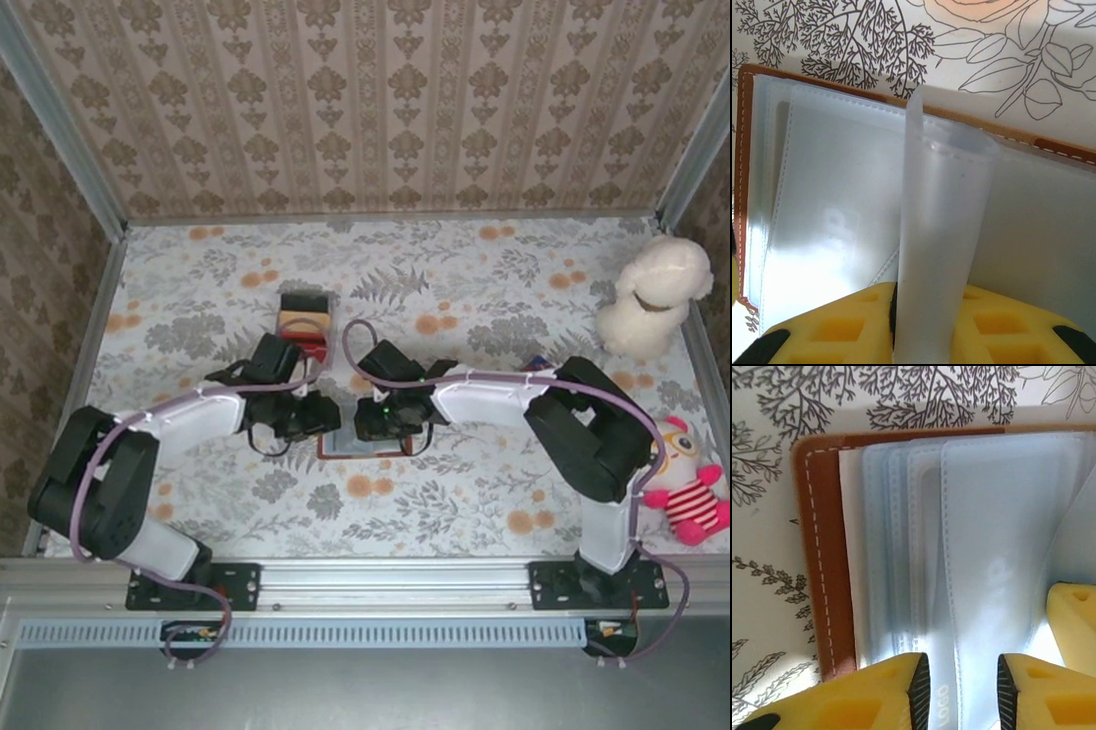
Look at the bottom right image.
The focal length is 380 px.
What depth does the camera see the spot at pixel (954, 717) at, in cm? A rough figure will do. 13 cm.
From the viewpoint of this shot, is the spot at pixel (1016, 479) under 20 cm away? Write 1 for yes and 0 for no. 1
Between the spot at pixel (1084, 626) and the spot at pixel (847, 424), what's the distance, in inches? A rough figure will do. 3 in.
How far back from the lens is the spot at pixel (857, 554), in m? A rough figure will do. 0.10 m.
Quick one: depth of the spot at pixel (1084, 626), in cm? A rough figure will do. 10 cm.
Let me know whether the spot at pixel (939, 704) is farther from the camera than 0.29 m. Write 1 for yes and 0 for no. 0
